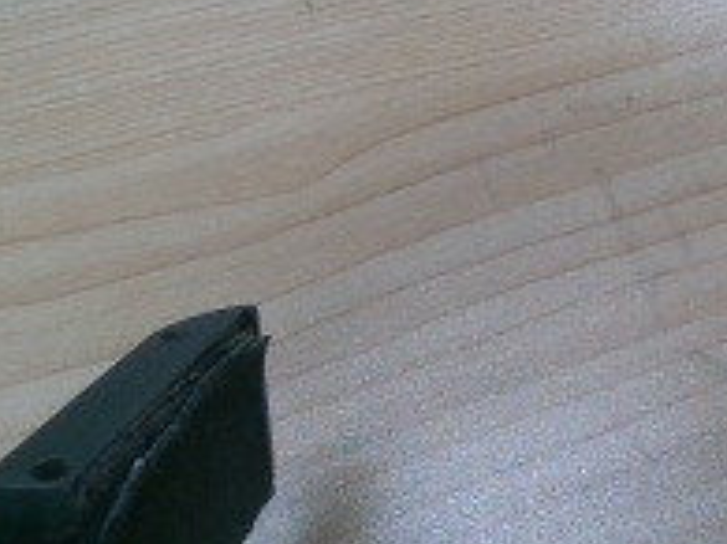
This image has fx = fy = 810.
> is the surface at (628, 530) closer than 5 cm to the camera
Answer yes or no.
no
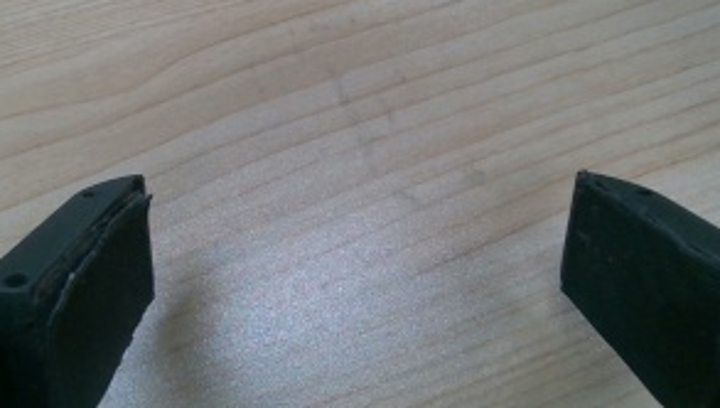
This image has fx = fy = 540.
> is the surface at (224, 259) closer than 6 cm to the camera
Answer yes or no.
no
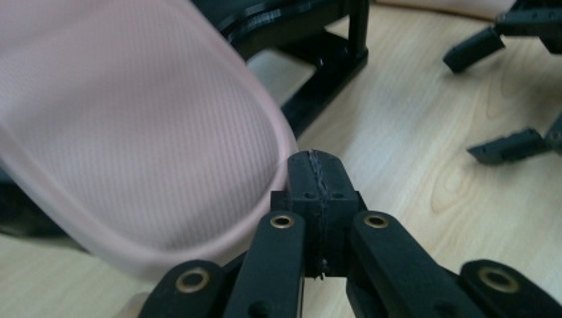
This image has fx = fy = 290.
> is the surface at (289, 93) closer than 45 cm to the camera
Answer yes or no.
yes
